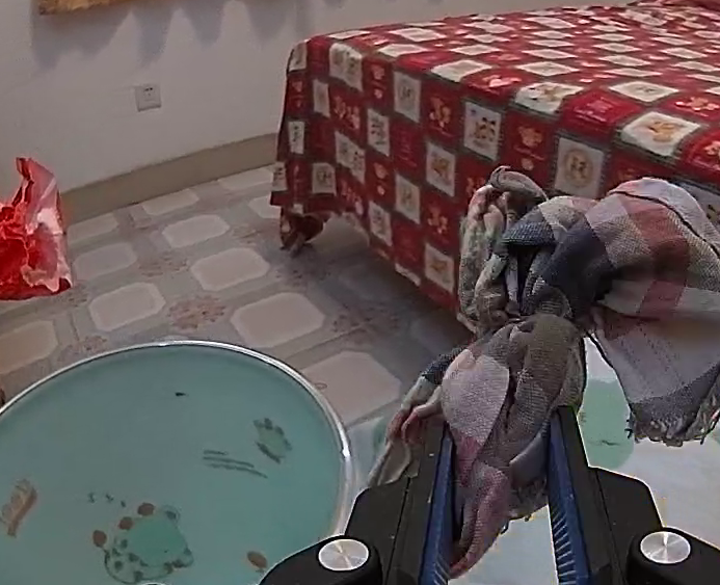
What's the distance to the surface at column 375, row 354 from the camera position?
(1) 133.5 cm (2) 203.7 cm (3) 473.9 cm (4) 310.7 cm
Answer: 1
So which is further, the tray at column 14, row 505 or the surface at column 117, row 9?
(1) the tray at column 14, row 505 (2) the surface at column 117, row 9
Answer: 2
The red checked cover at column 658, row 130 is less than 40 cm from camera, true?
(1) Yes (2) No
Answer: 2
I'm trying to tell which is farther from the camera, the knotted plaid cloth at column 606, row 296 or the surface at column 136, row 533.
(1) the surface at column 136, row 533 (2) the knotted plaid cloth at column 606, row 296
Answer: 1
